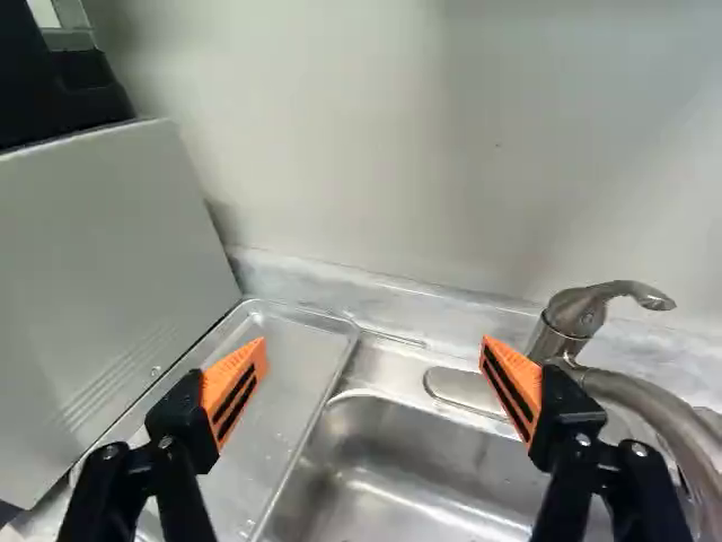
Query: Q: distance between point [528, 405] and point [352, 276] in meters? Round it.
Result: approx. 0.35 m
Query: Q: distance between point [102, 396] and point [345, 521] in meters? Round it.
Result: approx. 0.39 m
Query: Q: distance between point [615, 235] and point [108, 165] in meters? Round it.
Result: approx. 0.56 m
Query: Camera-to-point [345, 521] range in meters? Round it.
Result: approx. 0.42 m
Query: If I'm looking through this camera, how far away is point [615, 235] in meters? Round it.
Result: approx. 0.31 m
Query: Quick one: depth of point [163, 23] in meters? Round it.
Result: approx. 0.32 m
